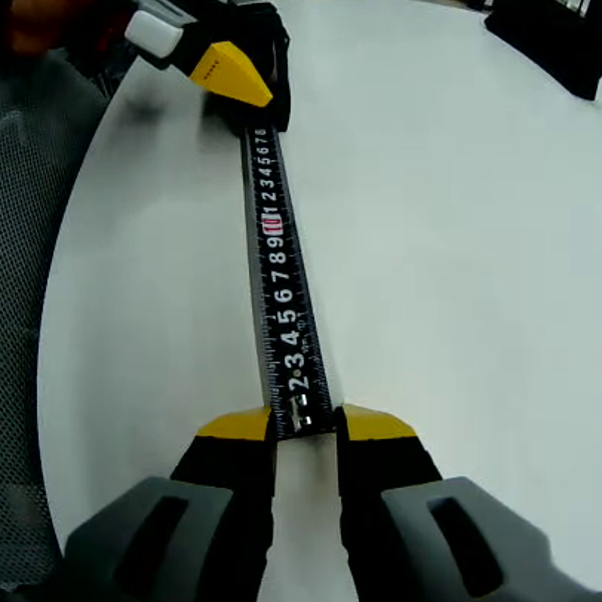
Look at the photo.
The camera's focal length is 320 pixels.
Query: What's the tape measure located at (286,332)'s width?
Result: 25 millimeters wide.
Query: Depth to the tape measure located at (286,332), please.
Result: About 130 millimeters.
